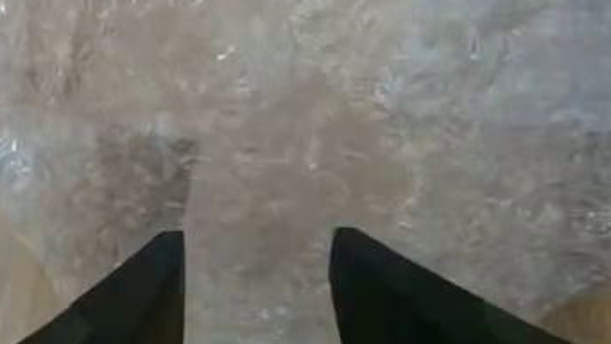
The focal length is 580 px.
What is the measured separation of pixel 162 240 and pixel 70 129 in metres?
0.039

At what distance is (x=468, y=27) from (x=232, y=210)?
5.8 centimetres

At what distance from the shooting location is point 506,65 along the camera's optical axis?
11.7 cm

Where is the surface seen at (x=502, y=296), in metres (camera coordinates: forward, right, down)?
(0.116, 0.036, 0.023)

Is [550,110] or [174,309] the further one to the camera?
[550,110]

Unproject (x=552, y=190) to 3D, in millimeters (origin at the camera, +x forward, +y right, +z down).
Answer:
(116, 45, 3)

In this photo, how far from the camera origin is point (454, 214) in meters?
0.116

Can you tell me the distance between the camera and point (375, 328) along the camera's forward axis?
8.9cm

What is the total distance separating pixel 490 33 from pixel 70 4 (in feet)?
0.279

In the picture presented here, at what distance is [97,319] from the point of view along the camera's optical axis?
66 millimetres

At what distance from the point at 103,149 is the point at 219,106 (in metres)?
0.026

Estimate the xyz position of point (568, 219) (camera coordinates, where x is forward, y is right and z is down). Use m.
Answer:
(0.116, 0.048, 0.009)

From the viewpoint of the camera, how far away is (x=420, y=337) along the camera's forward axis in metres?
0.076

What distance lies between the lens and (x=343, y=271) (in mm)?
101

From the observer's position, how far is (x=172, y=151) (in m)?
0.116

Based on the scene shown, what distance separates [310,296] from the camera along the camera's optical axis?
0.116 meters

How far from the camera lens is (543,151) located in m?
0.117

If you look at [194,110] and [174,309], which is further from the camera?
[194,110]

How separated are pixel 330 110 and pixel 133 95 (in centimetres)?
4.0

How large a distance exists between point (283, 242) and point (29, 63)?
0.066 meters
